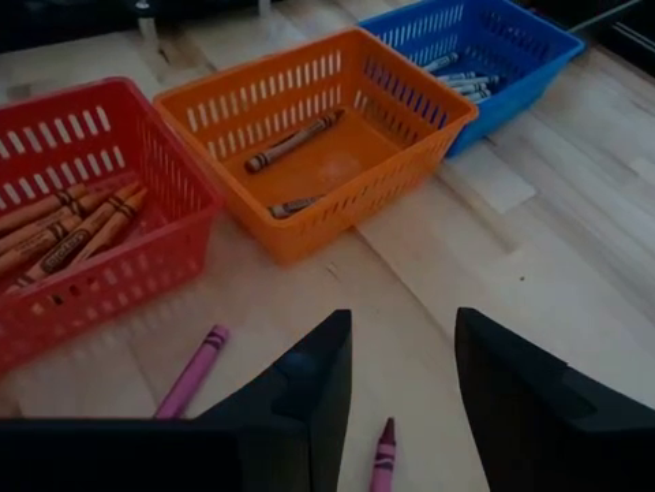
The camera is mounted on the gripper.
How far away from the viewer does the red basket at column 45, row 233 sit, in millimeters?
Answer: 239 mm or so.
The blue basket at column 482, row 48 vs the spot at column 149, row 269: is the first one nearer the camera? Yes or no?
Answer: no
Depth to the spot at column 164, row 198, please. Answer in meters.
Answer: Roughly 0.257 m.
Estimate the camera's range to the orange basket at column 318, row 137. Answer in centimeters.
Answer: Estimated at 31.4 cm.
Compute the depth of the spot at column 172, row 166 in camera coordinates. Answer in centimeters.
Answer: 23.0 cm or so.
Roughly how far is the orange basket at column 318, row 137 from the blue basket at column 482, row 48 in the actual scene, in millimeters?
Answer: Estimated: 199 mm.
